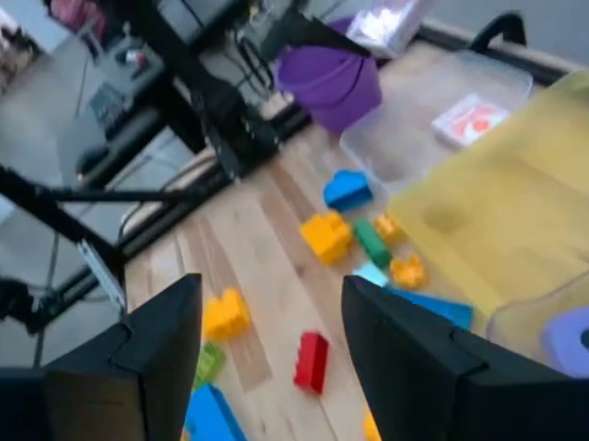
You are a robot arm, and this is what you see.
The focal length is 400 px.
In the frame, the purple die relative to the orange block seen at <327, 233> is on the right.
The translation of the red block seen at <313, 350> that puts it where the orange block seen at <327, 233> is, in camera coordinates, is 35 mm right, 132 mm up and 89 mm forward.
Distance to the camera of the purple die, compared with the red block seen at <313, 350>: closer.
